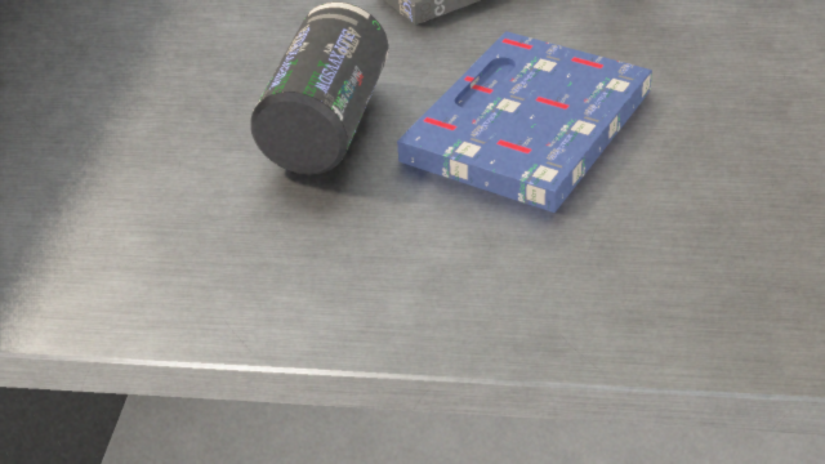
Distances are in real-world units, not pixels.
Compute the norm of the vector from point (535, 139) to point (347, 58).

about 5 inches

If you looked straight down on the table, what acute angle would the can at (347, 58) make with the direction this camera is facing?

about 15°

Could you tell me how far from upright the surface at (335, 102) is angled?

about 41°

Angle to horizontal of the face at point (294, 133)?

about 90°

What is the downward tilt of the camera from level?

about 41°

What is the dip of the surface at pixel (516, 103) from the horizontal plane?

about 0°

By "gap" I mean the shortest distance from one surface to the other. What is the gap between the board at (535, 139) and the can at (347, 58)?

about 1 inch

